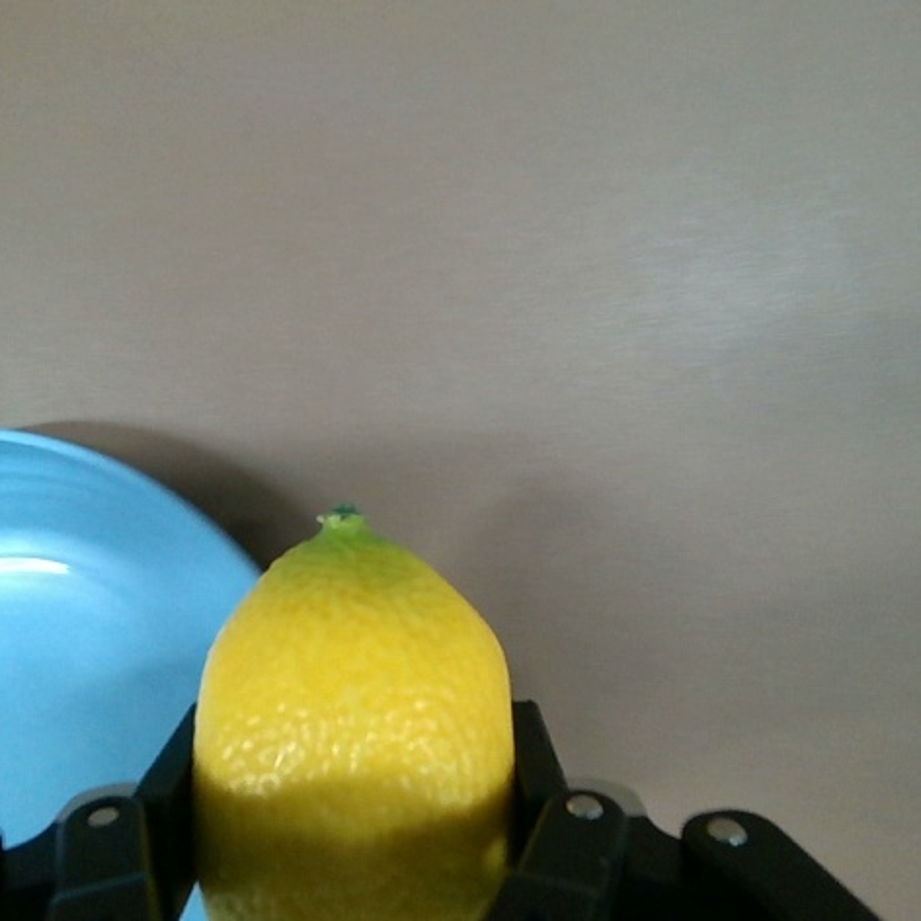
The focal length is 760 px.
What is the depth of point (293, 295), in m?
0.21
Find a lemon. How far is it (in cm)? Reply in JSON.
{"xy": [356, 734], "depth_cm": 11.1}
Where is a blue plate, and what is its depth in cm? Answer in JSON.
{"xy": [8, 603], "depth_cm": 21.5}
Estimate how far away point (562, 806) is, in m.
0.11
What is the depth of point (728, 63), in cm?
19.8
